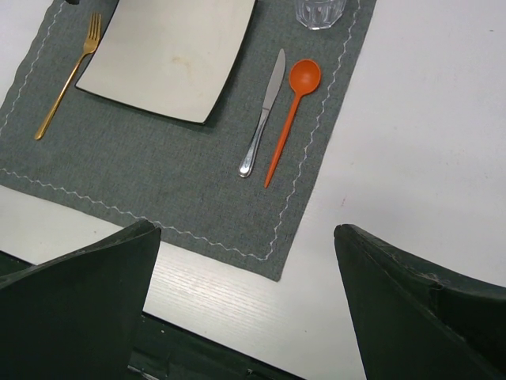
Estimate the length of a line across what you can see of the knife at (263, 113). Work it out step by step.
Real span: about 17.8 cm
Endpoints: (242, 176), (284, 54)
Apparent span = sqrt((284 - 242)^2 + (176 - 54)^2) = 129 px
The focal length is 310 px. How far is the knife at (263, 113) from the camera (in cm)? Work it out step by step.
Distance = focal length * real span / apparent span = 310 * 17.8 / 129 = 42.8 cm
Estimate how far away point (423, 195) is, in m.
0.369
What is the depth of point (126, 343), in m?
0.111
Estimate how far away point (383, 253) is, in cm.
9.9
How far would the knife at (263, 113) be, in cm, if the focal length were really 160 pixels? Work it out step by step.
Distance = focal length * real span / apparent span = 160 * 17.8 / 129 = 22.1 cm
